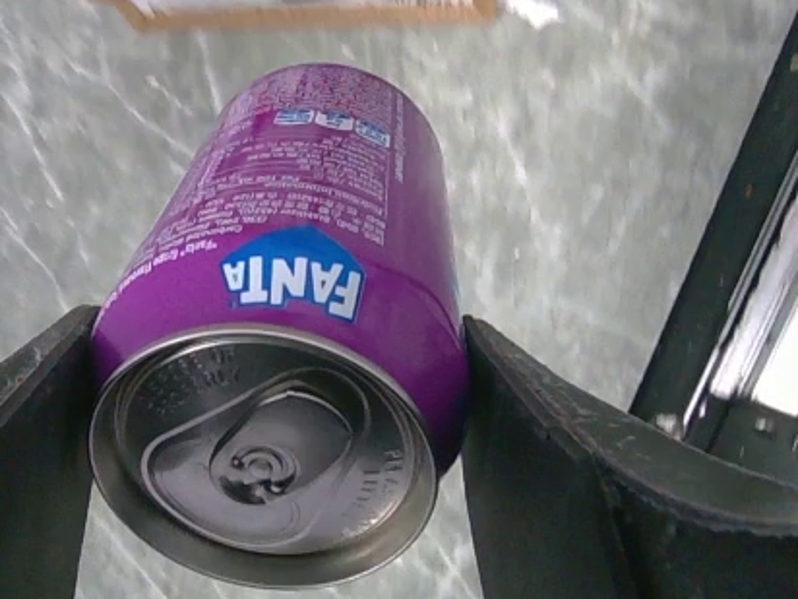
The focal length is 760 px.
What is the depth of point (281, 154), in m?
0.14
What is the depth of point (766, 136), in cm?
36.9
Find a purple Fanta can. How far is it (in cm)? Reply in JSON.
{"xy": [279, 355], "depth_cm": 10.7}
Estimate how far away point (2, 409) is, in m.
0.09
